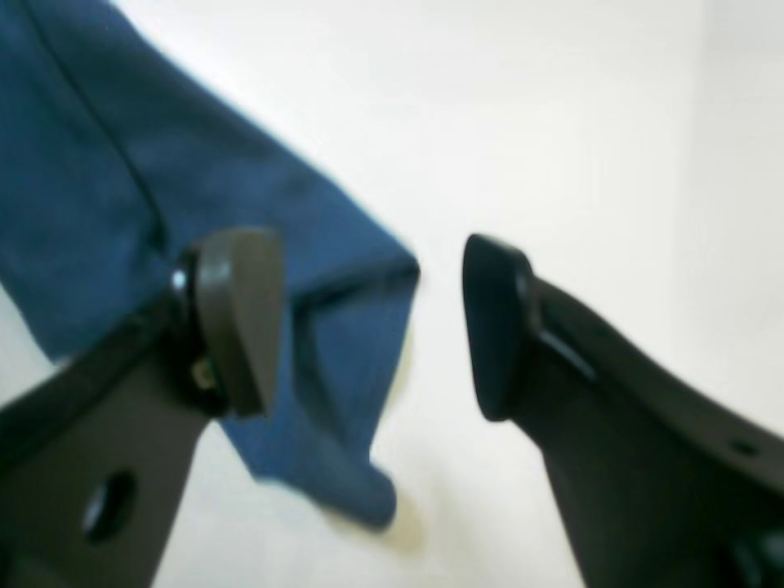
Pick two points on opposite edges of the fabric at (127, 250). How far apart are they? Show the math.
Real size ≈ 14.8 cm
Edges: (46, 352), (238, 114)
Size in pixels = √((238 − 46)² + (352 − 114)²) = 306 px
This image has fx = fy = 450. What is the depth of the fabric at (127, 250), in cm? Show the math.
Depth = focal length × real size / size in pixels = 450 × 14.8 / 306 = 21.8 cm
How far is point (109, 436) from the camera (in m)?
0.065
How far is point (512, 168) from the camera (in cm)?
24.0
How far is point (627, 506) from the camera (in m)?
0.064
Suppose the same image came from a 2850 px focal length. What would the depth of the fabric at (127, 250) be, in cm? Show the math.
Depth = focal length × real size / size in pixels = 2850 × 14.8 / 306 = 137.8 cm
